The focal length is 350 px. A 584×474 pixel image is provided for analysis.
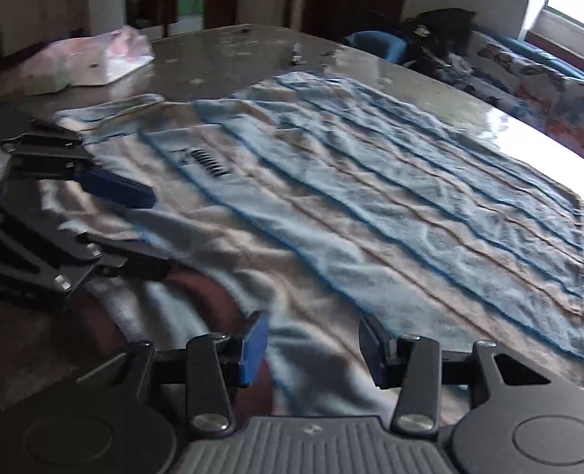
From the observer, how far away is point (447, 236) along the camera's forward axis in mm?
241

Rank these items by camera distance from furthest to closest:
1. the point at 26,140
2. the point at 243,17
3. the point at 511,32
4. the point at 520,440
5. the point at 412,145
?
the point at 243,17
the point at 511,32
the point at 412,145
the point at 26,140
the point at 520,440

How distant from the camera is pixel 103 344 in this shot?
0.515 feet

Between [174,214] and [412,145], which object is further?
[412,145]

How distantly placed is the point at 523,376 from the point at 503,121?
1.684ft

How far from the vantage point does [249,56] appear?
52.6 cm

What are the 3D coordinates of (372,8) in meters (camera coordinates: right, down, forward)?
(0.564, -1.669, 2.101)

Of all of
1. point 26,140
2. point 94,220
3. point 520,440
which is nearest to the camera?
point 520,440

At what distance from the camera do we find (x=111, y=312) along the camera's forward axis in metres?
0.170

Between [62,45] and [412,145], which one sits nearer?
[412,145]

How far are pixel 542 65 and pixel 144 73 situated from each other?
1.828 m

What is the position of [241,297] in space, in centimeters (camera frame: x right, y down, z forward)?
(-2.7, 3.2, 18.5)

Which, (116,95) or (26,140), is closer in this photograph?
(26,140)

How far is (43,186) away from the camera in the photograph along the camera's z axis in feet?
0.784

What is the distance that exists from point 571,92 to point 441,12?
2.791 feet

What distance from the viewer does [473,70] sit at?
1.504 meters

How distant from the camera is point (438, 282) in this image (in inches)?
8.14

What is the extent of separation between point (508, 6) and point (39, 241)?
2.263 meters

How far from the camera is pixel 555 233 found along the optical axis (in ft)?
0.836

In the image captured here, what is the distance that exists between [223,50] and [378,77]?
0.891 feet

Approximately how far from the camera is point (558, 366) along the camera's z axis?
0.154m

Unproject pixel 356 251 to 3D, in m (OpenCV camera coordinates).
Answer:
(0.041, 0.009, 0.221)

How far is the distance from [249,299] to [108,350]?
81mm
